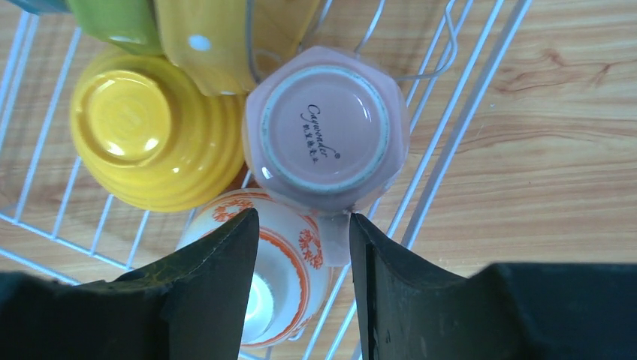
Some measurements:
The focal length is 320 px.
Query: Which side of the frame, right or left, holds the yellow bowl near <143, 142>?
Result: Left.
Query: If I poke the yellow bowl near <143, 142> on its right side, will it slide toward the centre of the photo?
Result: No.
